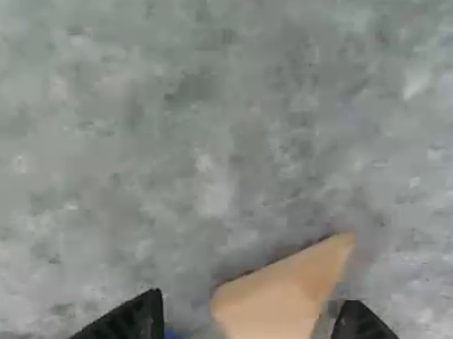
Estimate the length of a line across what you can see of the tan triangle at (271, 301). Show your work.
Real span ≈ 2.2 cm
Edge pixels: (230, 281), (315, 322)
Span in pixels = √((315 - 230)² + (322 - 281)²) = 94 px
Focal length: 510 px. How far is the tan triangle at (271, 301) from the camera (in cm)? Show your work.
Depth = focal length × real span / span in pixels = 510 × 2.2 / 94 = 11.9 cm
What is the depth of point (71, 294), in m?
0.13
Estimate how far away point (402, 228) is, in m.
0.12
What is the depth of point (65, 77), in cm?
10.8
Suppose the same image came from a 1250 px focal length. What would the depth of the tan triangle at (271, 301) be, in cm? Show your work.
Depth = focal length × real span / span in pixels = 1250 × 2.2 / 94 = 29.3 cm
